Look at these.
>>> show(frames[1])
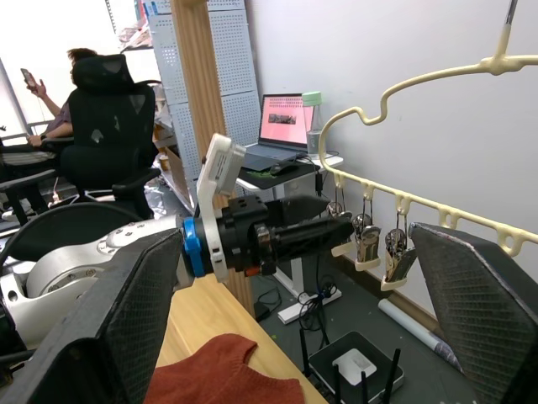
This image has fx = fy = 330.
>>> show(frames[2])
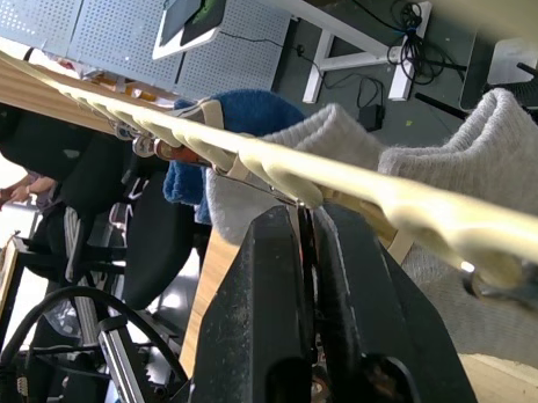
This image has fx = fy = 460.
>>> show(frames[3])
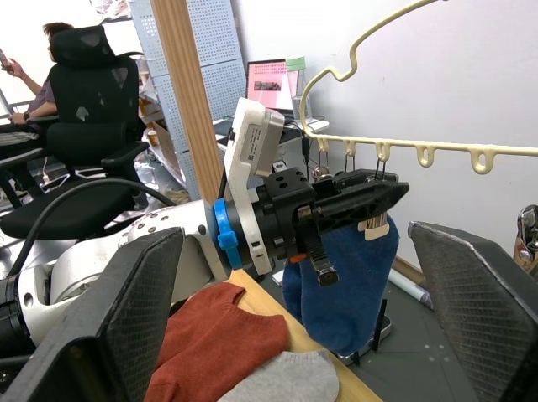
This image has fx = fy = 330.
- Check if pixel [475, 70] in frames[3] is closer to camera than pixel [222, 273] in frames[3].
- Nope.
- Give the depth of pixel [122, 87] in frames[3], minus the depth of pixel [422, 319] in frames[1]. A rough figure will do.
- 24 centimetres.
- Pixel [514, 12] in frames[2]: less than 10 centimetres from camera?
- Yep.
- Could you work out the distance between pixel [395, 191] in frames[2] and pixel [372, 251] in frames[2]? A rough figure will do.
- 1 centimetre.
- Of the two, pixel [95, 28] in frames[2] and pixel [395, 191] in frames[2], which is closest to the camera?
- Pixel [395, 191] in frames[2].
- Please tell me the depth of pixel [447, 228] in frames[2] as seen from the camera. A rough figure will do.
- 7 centimetres.
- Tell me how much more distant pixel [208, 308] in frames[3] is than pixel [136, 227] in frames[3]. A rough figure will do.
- 23 centimetres.
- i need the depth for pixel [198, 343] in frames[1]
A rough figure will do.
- 45 centimetres.
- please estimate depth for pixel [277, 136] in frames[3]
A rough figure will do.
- 19 centimetres.
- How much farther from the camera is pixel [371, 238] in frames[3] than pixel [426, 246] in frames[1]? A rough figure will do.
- 16 centimetres.
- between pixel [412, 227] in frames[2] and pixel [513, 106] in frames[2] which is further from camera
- Pixel [513, 106] in frames[2].
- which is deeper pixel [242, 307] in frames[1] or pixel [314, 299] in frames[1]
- Pixel [314, 299] in frames[1].
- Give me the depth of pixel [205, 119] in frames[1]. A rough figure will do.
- 47 centimetres.
